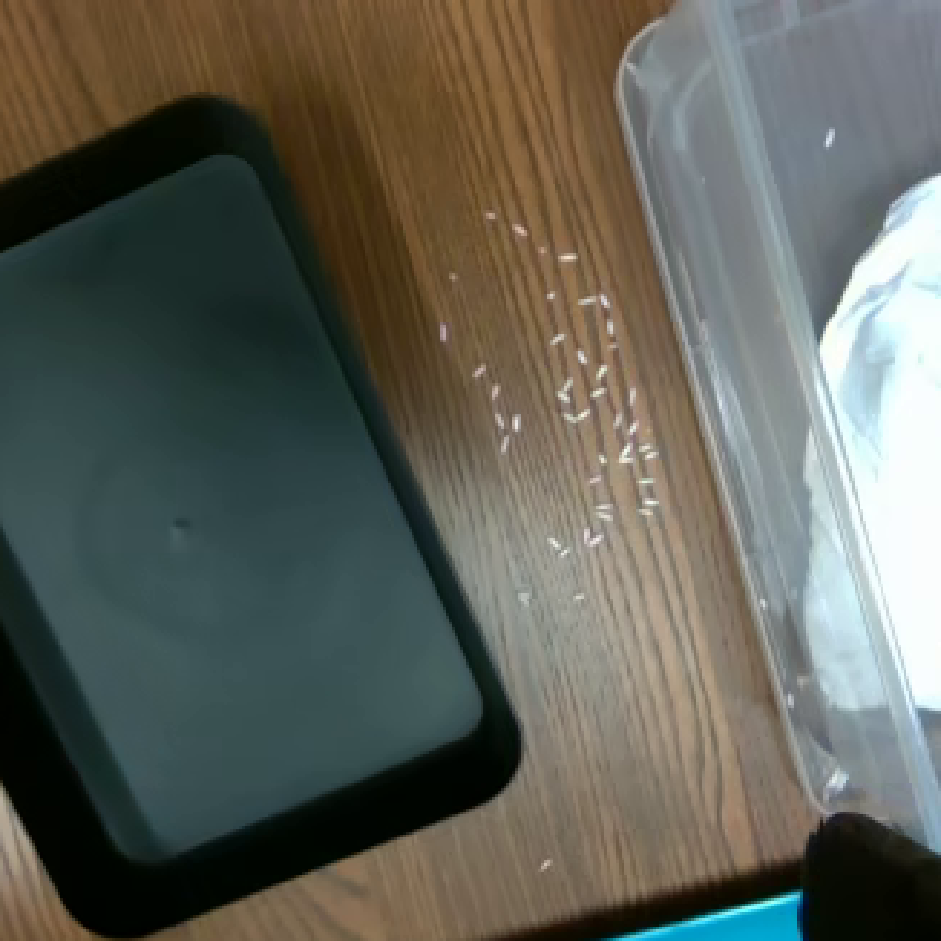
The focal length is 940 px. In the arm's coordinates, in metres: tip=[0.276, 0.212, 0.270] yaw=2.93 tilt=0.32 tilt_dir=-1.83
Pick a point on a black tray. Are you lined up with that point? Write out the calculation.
Black tray: at (76, 364)
Going straight down, the gripper lands at: (349, 512)
Offset right in the picture ≈ -0.106 m
Offset up in the picture ≈ 0.057 m
Picture right, in the arm's axes = (cos(yaw), sin(yaw)) = (cos(2.93), sin(2.93)) = (-0.978, 0.210)
Picture up, in the arm's axes = (-sin(yaw), cos(yaw)) = (-0.210, -0.978)
Move = offset right * picture right + offset up * picture up = -0.106 * (-0.978, 0.210) + 0.057 * (-0.210, -0.978) = (0.092, -0.078) m
New position = tip + move = (0.276, 0.212) + (0.092, -0.078) = (0.368, 0.134) m
Distance to move = sqrt(0.092^2 + (-0.078)^2) = 0.121 m
Lined up (within 0.02 m)? 0.121 >= 0.02, so no
